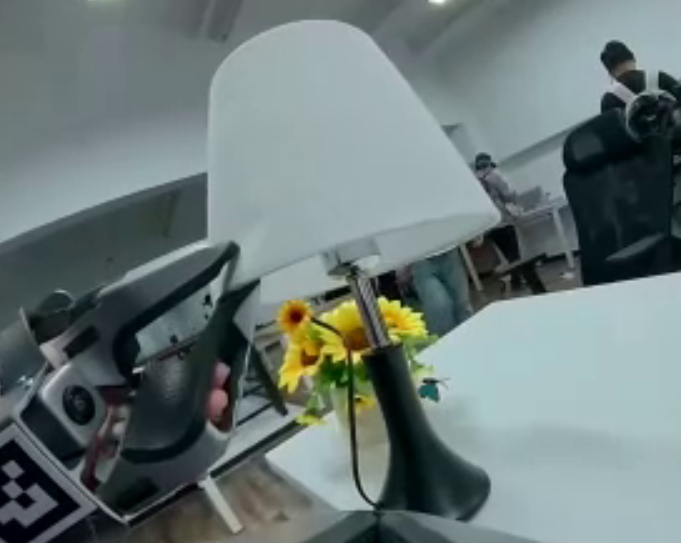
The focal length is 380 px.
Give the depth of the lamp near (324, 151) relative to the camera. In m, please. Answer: 0.227
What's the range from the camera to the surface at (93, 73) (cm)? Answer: 265.7
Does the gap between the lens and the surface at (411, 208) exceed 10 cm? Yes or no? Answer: Yes.
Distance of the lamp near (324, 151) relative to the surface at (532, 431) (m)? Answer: 0.297
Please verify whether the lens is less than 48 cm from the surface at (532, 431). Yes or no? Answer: Yes.
